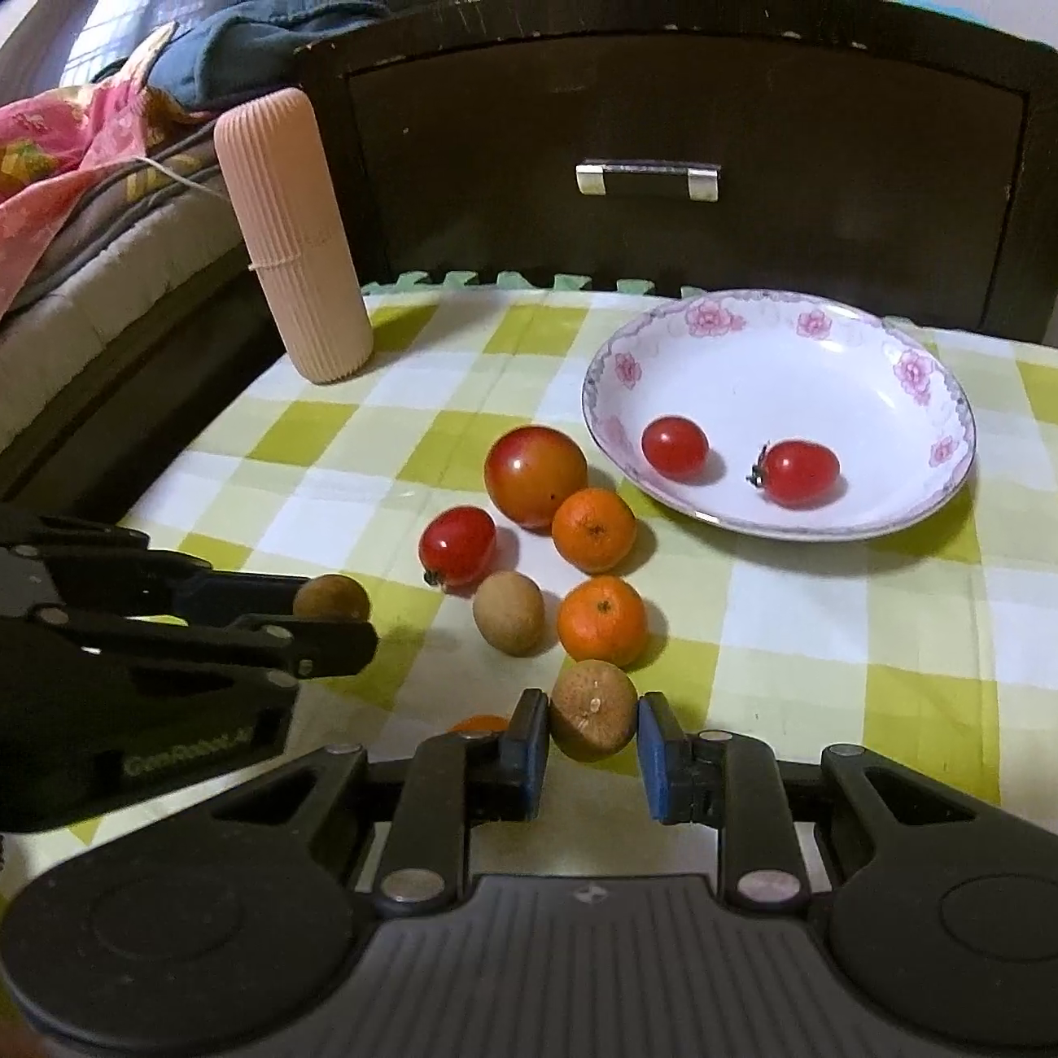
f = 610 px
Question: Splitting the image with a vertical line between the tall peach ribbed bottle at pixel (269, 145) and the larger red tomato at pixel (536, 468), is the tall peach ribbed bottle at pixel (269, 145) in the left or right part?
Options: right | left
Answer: left

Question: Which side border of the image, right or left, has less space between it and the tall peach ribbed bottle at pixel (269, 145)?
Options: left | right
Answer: left

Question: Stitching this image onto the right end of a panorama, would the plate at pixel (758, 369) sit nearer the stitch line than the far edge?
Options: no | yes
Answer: no

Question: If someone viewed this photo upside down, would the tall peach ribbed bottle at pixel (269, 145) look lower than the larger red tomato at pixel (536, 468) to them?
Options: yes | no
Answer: yes

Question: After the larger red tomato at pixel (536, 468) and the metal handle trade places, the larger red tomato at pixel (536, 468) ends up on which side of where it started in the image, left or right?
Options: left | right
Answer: right

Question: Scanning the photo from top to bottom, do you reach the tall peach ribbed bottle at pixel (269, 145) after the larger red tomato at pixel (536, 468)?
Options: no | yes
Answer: no

